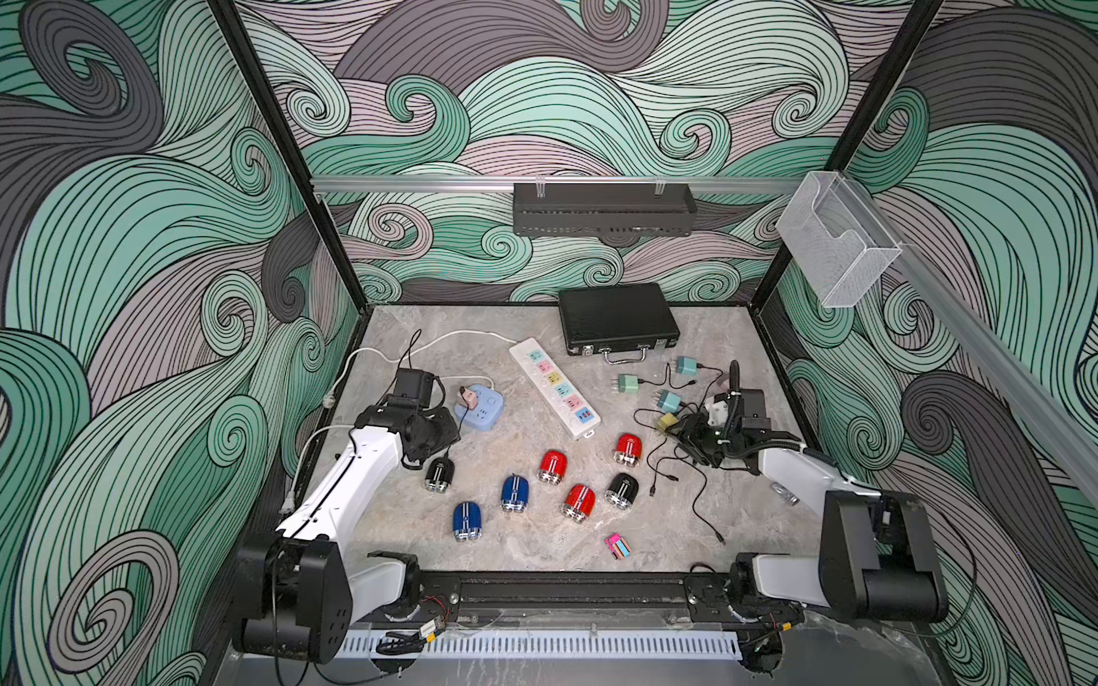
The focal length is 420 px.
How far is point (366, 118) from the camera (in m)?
0.873
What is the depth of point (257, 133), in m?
0.826
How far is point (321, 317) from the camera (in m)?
1.063
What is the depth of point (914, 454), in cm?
76.2
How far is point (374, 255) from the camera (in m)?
1.168
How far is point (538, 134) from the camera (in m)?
0.898
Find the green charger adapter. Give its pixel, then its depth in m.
(628, 384), 1.034 m
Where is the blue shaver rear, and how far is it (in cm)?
(514, 488), 85.6 cm
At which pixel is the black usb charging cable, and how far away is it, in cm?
(668, 381), 105.6 cm
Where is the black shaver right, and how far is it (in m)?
(622, 491), 0.847 m
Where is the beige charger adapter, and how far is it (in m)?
(468, 398), 0.942 m
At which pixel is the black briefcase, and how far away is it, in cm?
(623, 332), 107.9 cm
